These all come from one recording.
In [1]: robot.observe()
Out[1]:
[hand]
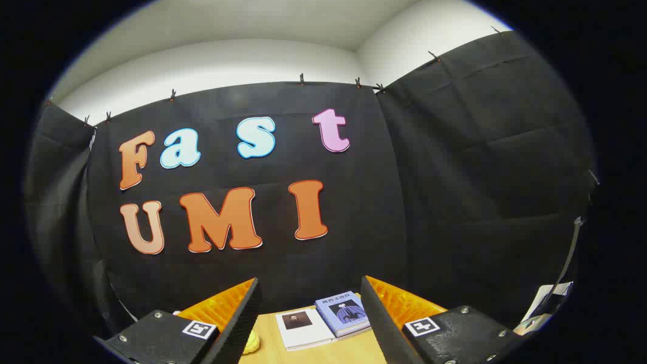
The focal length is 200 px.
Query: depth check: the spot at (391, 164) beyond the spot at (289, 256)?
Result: yes
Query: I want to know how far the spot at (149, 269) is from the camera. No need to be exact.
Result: 59 cm
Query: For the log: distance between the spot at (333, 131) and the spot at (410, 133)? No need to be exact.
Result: 43 cm
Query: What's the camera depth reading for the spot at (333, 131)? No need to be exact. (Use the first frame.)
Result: 100 cm
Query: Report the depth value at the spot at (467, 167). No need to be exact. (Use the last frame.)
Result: 75 cm
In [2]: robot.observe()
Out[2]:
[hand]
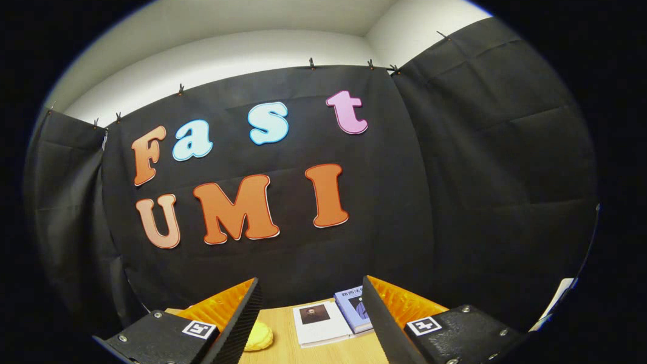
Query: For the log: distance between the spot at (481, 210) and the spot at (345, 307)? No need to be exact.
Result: 72 cm
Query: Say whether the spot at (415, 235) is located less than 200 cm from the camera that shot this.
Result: yes
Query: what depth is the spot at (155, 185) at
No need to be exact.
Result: 72 cm
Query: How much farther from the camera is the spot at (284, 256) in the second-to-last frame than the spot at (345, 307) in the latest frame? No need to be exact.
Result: 29 cm
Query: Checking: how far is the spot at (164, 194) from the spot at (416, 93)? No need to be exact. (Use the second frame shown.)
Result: 144 cm
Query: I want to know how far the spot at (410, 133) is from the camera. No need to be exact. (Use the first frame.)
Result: 101 cm
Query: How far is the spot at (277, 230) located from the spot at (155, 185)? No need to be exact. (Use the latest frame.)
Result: 67 cm
